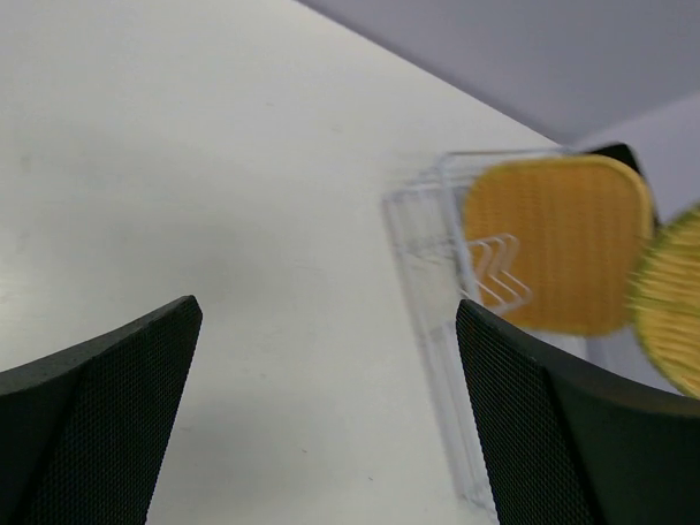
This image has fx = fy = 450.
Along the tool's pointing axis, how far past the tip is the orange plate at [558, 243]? 24.9 centimeters.
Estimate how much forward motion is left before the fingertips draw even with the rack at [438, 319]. 20.7 centimeters.
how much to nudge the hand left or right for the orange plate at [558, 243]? Right 24.4 centimeters.
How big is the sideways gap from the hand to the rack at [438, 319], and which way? Right 11.9 centimeters.
